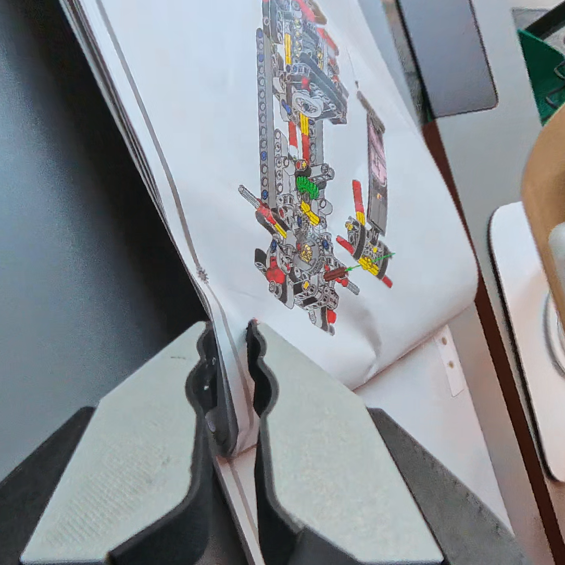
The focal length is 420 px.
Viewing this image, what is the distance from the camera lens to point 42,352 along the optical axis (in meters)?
0.144

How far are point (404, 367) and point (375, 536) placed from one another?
198mm

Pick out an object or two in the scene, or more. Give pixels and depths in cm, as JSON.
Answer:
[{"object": "dark flat panel", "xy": [431, 2], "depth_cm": 36.2}, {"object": "wooden clipboard stand", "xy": [559, 164], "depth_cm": 25.6}, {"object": "white instruction booklet", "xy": [220, 84], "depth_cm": 17.5}]

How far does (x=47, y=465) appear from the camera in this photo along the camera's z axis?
2.74 inches

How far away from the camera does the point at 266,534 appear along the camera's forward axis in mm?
71

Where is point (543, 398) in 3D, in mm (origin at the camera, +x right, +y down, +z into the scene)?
(204, 96, 344)

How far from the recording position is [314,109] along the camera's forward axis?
0.214m

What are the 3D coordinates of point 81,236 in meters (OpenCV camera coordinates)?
(-0.080, -0.017, 0.165)

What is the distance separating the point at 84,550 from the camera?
0.055m

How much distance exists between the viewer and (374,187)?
0.761 feet

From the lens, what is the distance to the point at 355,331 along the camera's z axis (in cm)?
20.2

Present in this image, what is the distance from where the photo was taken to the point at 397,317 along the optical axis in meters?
0.224
